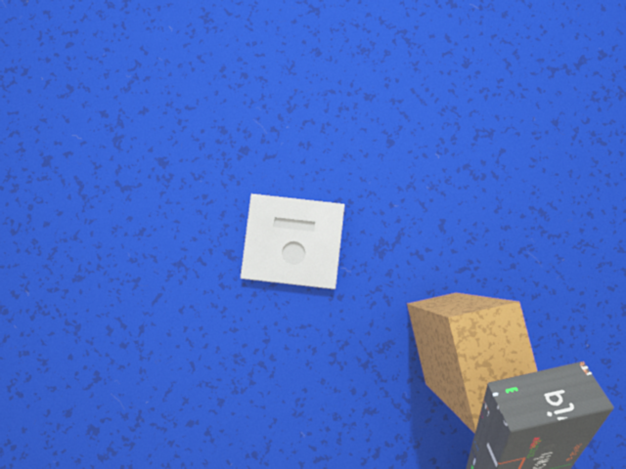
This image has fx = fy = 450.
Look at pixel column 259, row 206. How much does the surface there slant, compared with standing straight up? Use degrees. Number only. 90
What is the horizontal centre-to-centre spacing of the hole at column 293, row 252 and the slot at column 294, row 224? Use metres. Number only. 0.023
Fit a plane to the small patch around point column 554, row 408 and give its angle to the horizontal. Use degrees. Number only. 41
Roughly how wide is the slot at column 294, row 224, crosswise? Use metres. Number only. 0.008
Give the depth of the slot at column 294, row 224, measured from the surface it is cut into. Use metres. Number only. 0.004
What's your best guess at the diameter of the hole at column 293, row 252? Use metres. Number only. 0.019
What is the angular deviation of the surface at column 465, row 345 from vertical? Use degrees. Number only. 90
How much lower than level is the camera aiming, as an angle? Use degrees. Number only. 85
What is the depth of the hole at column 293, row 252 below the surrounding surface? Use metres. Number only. 0.004
